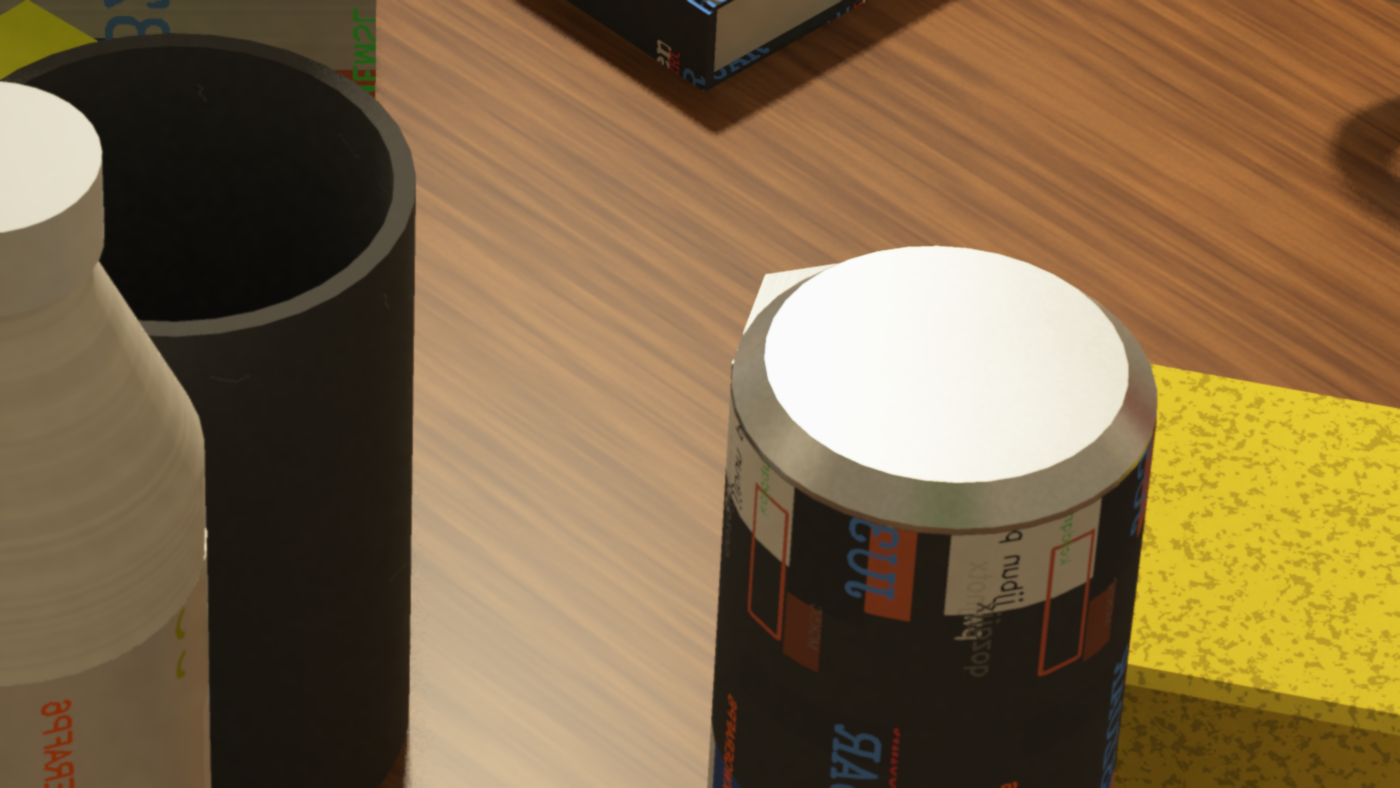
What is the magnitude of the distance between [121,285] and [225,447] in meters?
0.07

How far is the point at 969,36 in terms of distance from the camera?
1008 millimetres

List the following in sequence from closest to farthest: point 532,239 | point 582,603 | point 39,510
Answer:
point 39,510 < point 582,603 < point 532,239

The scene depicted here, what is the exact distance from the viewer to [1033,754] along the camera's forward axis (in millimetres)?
746

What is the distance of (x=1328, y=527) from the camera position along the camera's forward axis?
0.85 metres

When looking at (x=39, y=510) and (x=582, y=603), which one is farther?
(x=582, y=603)

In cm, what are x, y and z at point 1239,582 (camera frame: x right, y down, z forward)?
(7.7, 2.7, 84.5)

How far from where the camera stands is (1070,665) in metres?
0.74

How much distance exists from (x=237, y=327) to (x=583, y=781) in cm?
11.2

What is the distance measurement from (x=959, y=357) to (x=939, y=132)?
25.5 cm

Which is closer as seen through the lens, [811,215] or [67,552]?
[67,552]

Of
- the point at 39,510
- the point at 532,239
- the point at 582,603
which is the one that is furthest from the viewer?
the point at 532,239

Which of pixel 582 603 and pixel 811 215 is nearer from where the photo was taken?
pixel 582 603

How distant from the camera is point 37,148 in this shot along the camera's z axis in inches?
28.47

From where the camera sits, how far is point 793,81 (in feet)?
3.27

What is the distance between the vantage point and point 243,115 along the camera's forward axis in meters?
0.84

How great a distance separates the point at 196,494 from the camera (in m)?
0.75

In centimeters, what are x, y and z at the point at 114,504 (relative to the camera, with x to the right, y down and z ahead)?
(-7.3, 1.4, 73.6)

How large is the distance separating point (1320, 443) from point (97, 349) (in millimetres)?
214

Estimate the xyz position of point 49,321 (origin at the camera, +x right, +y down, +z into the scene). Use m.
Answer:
(-0.079, -0.009, 0.726)

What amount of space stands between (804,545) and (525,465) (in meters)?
0.20

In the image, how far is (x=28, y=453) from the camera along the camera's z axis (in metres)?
0.73

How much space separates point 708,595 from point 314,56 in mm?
128
